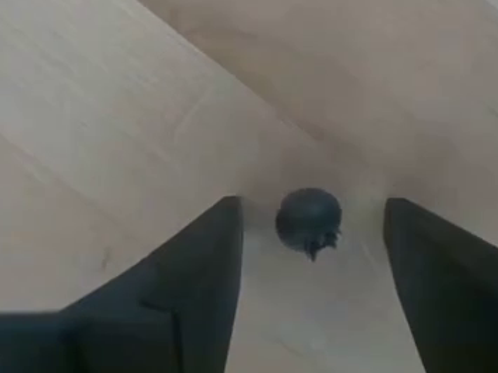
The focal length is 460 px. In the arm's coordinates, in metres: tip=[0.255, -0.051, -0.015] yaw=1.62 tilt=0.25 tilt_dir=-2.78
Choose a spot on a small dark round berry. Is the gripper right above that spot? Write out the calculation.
Small dark round berry: at (309, 220)
Where the gripper would land: (325, 225)
Offset right in the image ≈ -0.004 m
Offset up in the image ≈ 0.004 m
Image right, in the arm's axes = (cos(yaw), sin(yaw)) = (cos(1.62), sin(1.62)) = (-0.049, 0.999)
Image up, in the arm's axes = (-sin(yaw), cos(yaw)) = (-0.999, -0.049)
Move = offset right * image right + offset up * image up = -0.004 * (-0.049, 0.999) + 0.004 * (-0.999, -0.049) = (-0.004, -0.004) m
Goal = tip + move = (0.255, -0.051) + (-0.004, -0.004) = (0.251, -0.055) m
Length of the move = sqrt((-0.004)^2 + (-0.004)^2) = 0.006 m
Lined up (within 0.02 m)? 0.006 < 0.02, so yes
